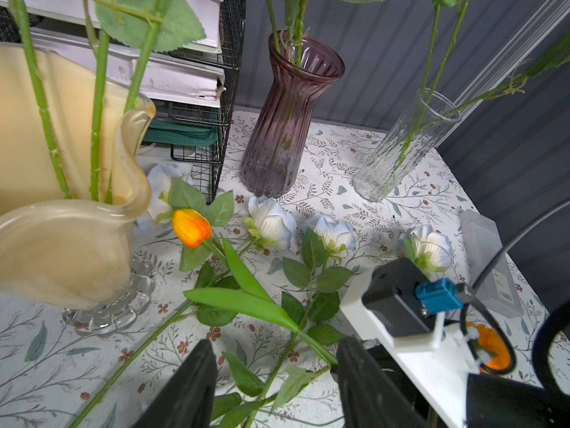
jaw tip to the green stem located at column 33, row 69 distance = 18.7 cm
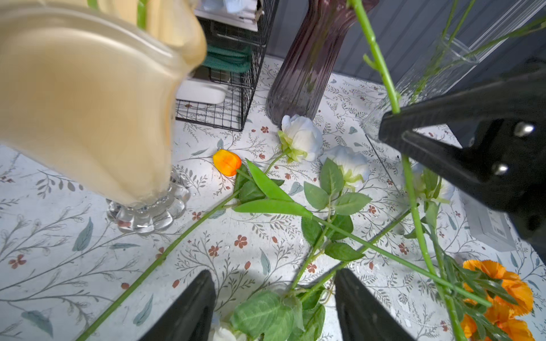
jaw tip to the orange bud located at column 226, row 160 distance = 22.0 cm
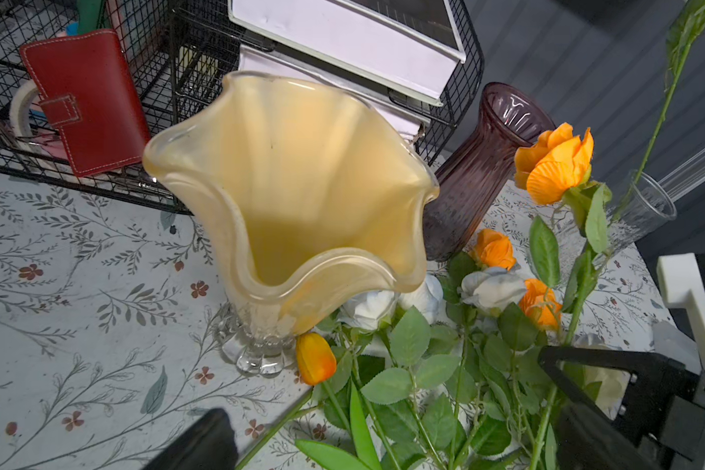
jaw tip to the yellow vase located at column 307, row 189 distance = 18.6 cm
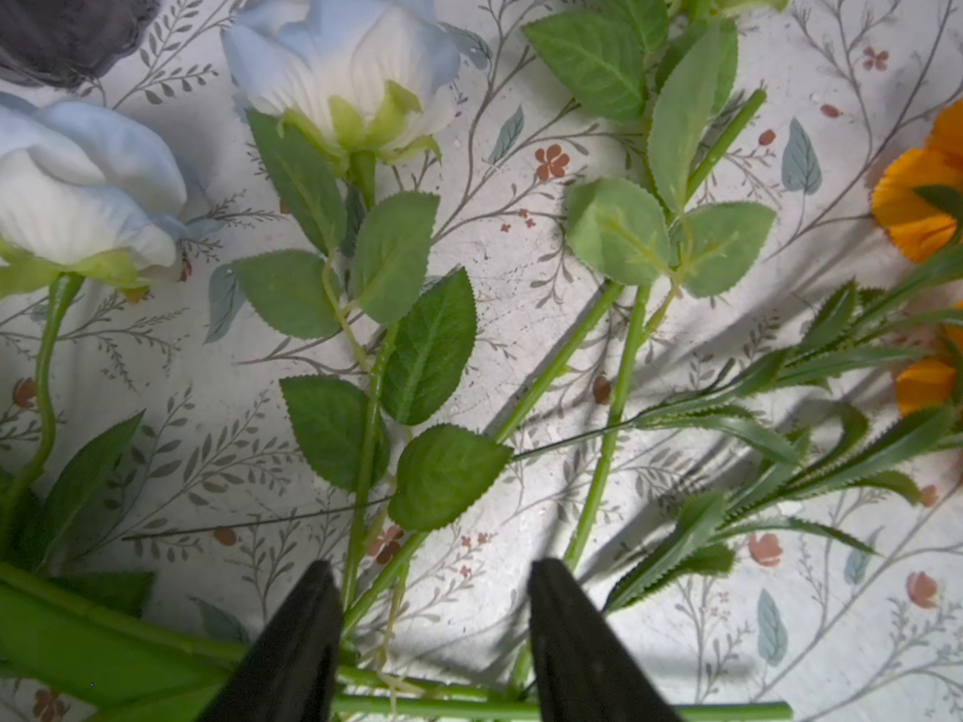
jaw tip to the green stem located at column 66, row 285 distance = 16.1 cm
